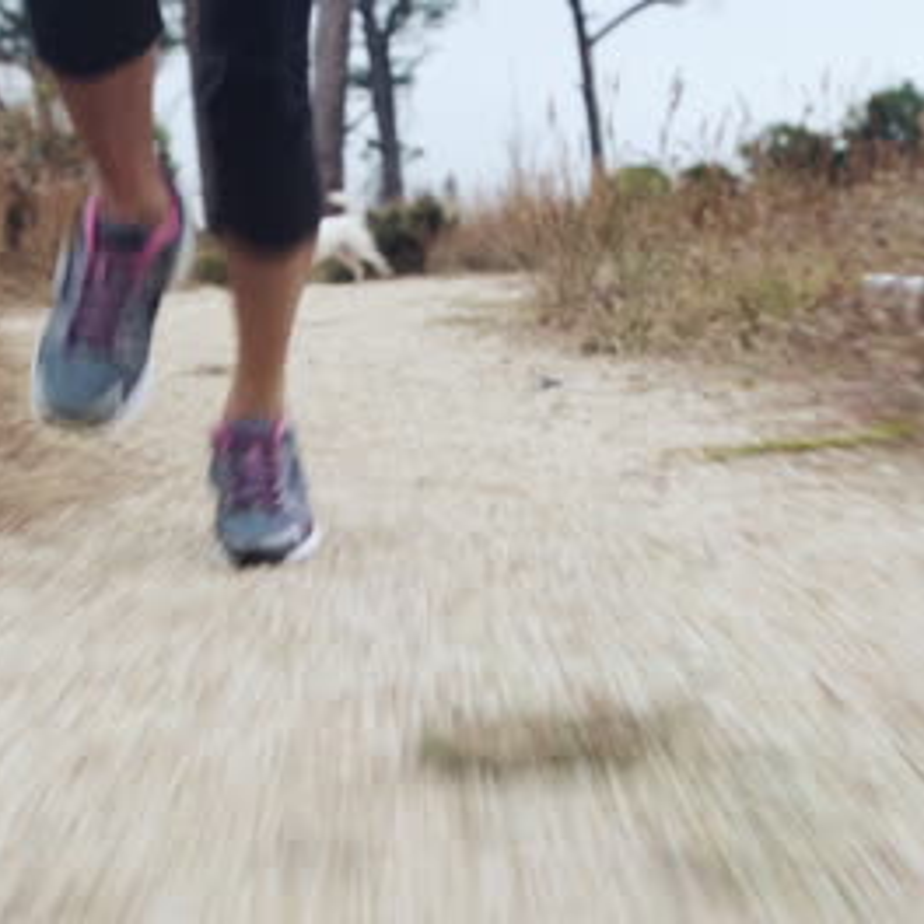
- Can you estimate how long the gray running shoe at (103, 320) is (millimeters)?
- around 245 mm
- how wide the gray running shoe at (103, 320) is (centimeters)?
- around 9.4 cm
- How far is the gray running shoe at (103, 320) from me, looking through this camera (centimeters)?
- around 140.9 cm
